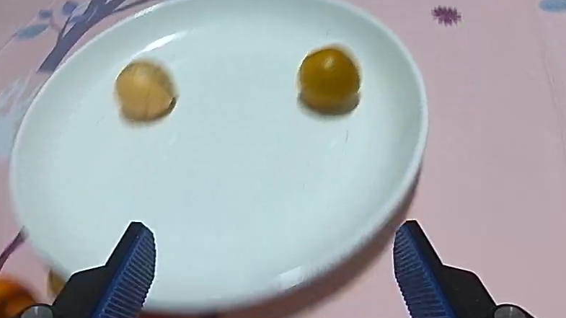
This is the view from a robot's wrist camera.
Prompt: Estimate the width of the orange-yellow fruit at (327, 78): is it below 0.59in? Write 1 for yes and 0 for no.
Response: 0

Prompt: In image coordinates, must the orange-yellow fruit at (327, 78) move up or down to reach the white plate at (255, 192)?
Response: Down.

